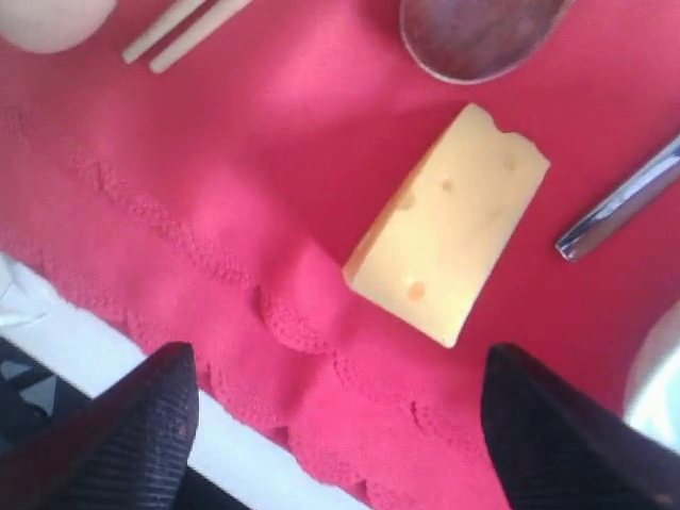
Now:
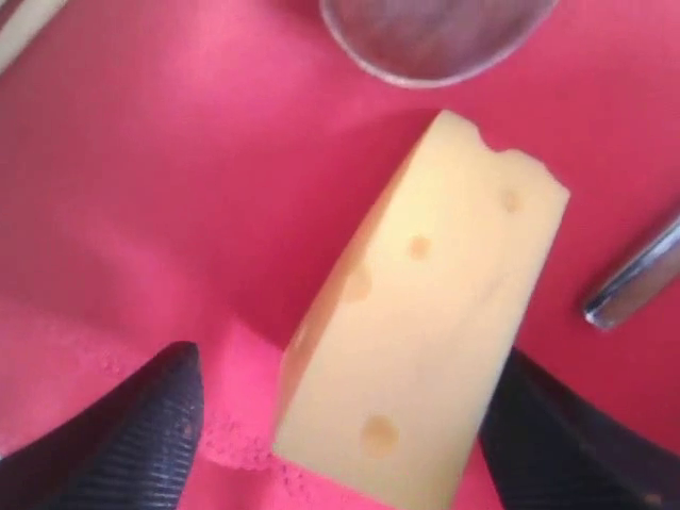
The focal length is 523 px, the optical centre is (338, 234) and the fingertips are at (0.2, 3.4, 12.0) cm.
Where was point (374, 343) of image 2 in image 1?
[416, 236]
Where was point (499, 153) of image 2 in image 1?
[505, 134]
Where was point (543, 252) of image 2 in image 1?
[528, 198]
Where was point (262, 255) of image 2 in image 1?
[335, 195]
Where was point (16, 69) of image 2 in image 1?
[189, 56]
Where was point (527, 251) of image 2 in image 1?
[517, 195]
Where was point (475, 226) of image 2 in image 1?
[484, 177]
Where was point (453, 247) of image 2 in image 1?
[469, 188]
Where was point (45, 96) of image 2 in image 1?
[205, 75]
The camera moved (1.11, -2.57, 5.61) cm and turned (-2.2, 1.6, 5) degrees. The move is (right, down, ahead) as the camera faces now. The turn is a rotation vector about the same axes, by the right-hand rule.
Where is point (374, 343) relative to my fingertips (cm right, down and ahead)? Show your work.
In image 1: (416, 236)
Lens distortion: small
Without the rotation = (416, 236) rotated by (2.2, -1.6, -5) degrees = (400, 210)
Shift in y = 210 − 343 = -133 px
Pixels from centre = 210 − 234 = -24 px
Depth = (focal length × move down − pixels from centre × move ahead) / shift = (523 × (-2.57) − (-24) × 5.61) / (-133) = (-1344.11 − (-134.64)) / (-133) = -1209.47 / (-133) = 9.1 cm
Right of the camera = (x − centre x) × depth / focal length = (374 − 338) × 9.1 / 523 = 0.6 cm
Down from the camera = (y − centre y) × depth / focal length = (343 − 234) × 9.1 / 523 = 1.9 cm
From the fingertips = (right, down, depth) − fingertips = (0.6, 1.9, 9.1) − (0.2, 3.4, 12.0) = (0.4, -1.5, -2.9) cm
Between the fingers? no
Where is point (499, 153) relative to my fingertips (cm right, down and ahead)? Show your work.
In image 1: (505, 134)
Lens distortion: small
Without the rotation = (505, 134) rotated by (2.2, -1.6, -5) degrees = (480, 100)
Shift in y = 100 − 153 = -53 px
Pixels from centre = 100 − 234 = -134 px
Depth = (focal length × move down − pixels from centre × move ahead) / shift = (523 × (-2.57) − (-134) × 5.61) / (-53) = (-1344.11 − (-751.74)) / (-53) = -592.37 / (-53) = 11.2 cm
Right of the camera = (x − centre x) × depth / focal length = (499 − 338) × 11.2 / 523 = 3.4 cm
Down from the camera = (y − centre y) × depth / focal length = (153 − 234) × 11.2 / 523 = -1.7 cm
From the fingertips = (right, down, depth) − fingertips = (3.4, -1.7, 11.2) − (0.2, 3.4, 12.0) = (3.2, -5.1, -0.8) cm
Between the fingers? no
